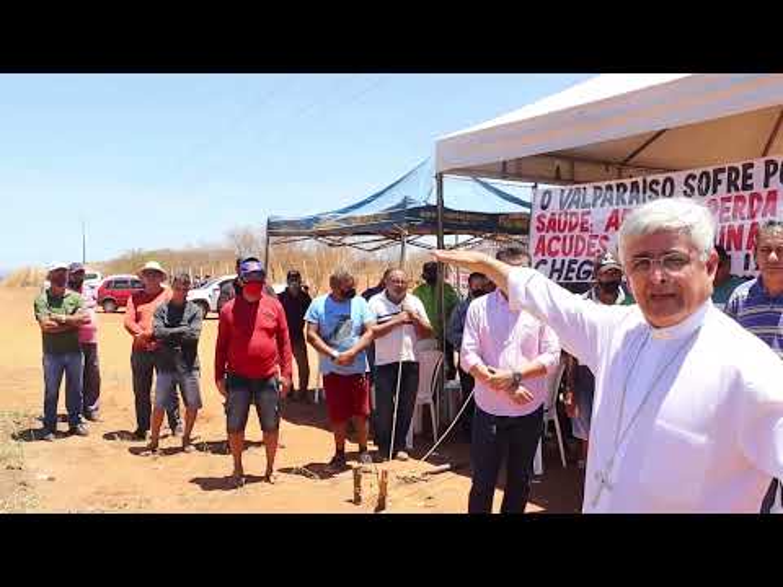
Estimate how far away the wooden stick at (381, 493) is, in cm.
535.2
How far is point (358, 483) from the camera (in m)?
5.695
